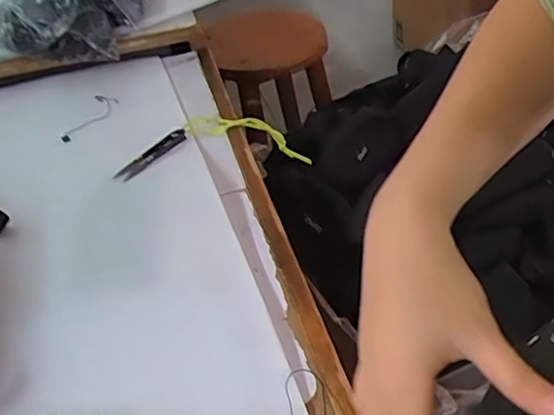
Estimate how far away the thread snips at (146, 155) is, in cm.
59.9
